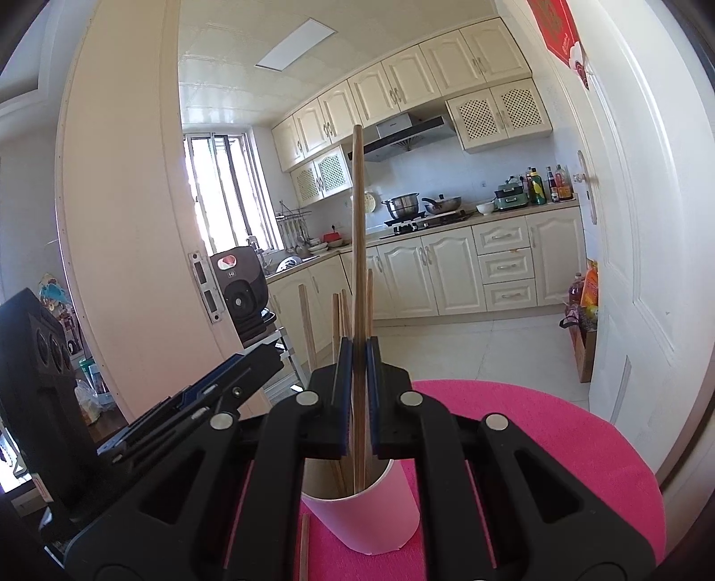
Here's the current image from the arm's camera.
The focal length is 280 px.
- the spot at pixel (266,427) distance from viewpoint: 0.063 m
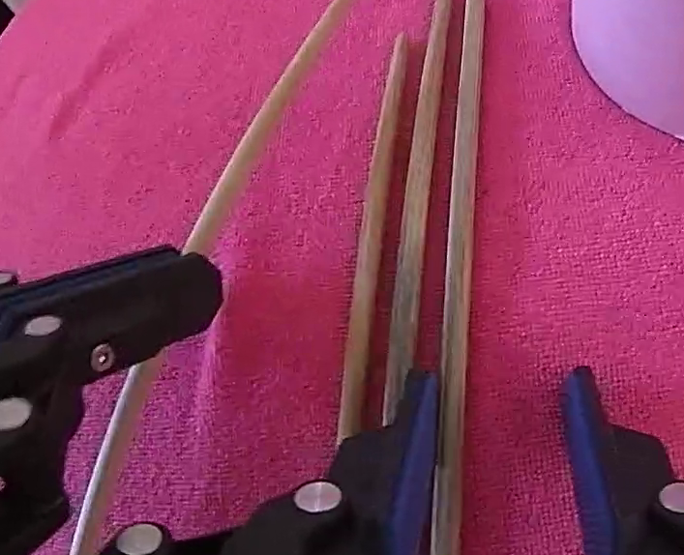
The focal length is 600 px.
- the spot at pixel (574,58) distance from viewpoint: 0.149 m
